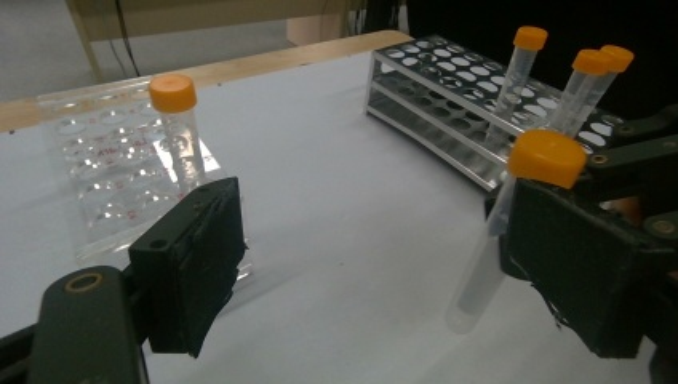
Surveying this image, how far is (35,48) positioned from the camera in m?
1.927

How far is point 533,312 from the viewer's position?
234 millimetres

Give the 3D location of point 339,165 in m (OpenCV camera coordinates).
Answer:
(0.001, -0.025, 0.325)

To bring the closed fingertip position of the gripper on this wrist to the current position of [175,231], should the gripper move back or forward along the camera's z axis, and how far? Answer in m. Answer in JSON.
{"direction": "back", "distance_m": 0.041}

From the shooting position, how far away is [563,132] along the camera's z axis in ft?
0.863

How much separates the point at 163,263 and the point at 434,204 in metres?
0.263

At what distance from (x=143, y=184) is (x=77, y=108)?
101mm

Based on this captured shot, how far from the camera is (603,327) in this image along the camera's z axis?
66 millimetres

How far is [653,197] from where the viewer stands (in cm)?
13.8

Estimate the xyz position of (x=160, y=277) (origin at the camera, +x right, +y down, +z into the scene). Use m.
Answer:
(-0.034, 0.016, 0.066)

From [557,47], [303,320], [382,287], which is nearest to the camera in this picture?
[303,320]

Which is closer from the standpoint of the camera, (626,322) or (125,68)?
(626,322)

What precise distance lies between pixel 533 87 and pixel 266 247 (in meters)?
0.275

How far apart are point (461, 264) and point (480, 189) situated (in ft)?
0.306

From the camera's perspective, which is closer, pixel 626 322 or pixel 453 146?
pixel 626 322

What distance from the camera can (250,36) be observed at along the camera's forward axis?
2255 millimetres

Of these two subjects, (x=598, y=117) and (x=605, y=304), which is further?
(x=598, y=117)

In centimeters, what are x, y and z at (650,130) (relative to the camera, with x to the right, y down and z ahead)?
(12.8, -2.5, 14.1)

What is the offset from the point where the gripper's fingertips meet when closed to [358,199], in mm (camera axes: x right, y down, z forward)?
(7, 4, 184)

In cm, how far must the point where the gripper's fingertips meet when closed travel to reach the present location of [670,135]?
12.9

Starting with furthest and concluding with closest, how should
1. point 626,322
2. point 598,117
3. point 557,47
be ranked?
point 557,47, point 598,117, point 626,322

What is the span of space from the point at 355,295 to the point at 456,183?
15.6 centimetres

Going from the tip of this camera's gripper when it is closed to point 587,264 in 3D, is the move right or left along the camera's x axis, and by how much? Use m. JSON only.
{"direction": "right", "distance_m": 0.040}

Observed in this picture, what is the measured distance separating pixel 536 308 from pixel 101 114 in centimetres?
32.4

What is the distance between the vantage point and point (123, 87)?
25.8cm

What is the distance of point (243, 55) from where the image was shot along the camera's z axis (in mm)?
2030

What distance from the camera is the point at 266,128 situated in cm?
35.7
